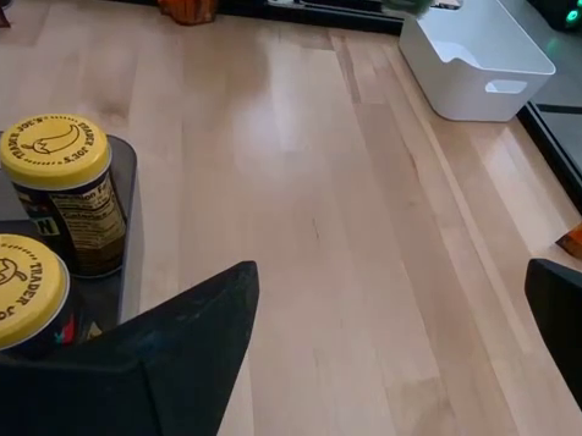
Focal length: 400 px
(1) Sorting the yellow-lidded spice jar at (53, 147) and the yellow lid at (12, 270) by pixel row counted from the top, smallest first, which ends up first in the list: the yellow-lidded spice jar or the yellow lid?
Solution: the yellow-lidded spice jar
(2) Zoomed in at the top of this image and scrolling down, which of the yellow lid or the yellow-lidded spice jar comes into view first?
Solution: the yellow-lidded spice jar
(3) If arms enter from the left and right edges of the photo and the nearer arm always does the grasp, should the right arm take the yellow lid?
Solution: no
